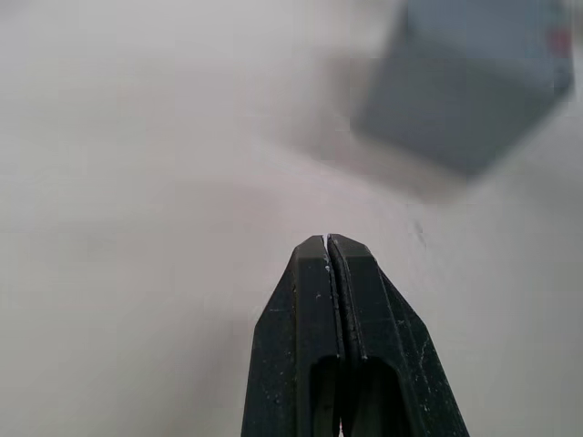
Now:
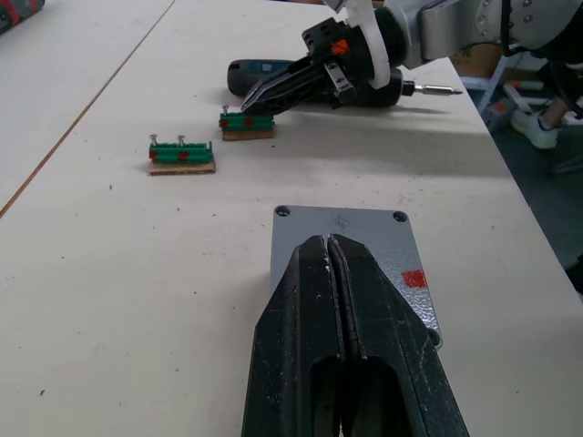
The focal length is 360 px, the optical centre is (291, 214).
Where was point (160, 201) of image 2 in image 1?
out of view
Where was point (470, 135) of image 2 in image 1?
out of view
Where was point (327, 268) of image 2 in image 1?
on the gripper
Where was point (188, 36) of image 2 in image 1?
out of view
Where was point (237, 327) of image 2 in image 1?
[328, 79]
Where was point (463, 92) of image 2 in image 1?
out of view
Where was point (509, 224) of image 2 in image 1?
out of view
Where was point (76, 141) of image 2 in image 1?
out of view
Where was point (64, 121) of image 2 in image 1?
out of view
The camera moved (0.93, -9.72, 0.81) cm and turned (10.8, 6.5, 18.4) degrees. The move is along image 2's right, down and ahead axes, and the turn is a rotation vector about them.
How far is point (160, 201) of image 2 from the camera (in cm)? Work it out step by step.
Match in image 1: out of view, so can't triangulate
Depth by eye ≈ 25.6 cm
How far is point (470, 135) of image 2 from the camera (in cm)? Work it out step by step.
Match in image 1: out of view, so can't triangulate
Depth by eye ≈ 35.1 cm
